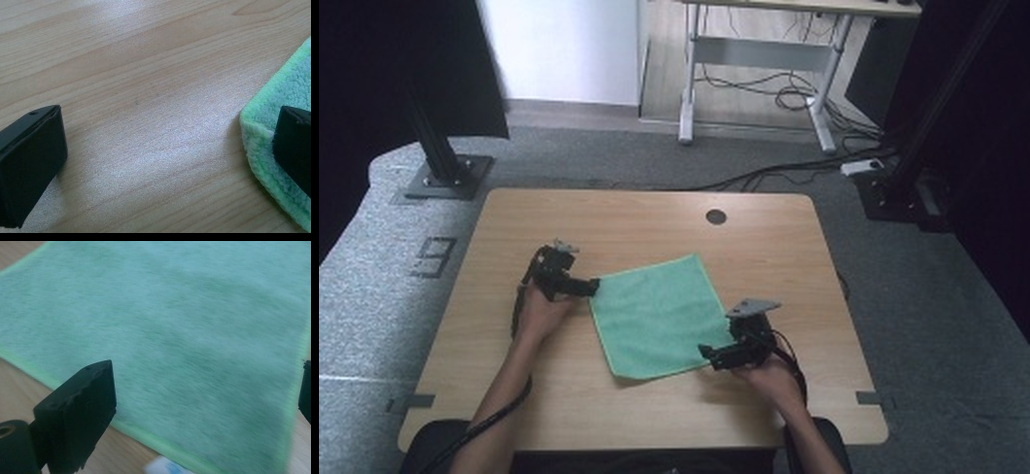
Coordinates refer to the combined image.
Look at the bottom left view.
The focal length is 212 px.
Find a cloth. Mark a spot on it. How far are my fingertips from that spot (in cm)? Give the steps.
Where the fingertips would meet: at (205, 369), depth: about 11.2 cm
Cloth: at (177, 328), depth: about 15.5 cm
Forward = object depth - fingertip depth = 15.5 - 11.2 = 4.3 cm
Right of the fingertips: about -1.7 cm
Down from the fingertips: about -2.7 cm
Distance = sqrt(forward^2 + right^2 + down^2) = sqrt(4.3^2 + (-1.7)^2 + (-2.7)^2) = 5.4 cm
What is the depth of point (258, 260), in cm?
18.4
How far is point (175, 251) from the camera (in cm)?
19.6
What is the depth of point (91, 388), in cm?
7.4
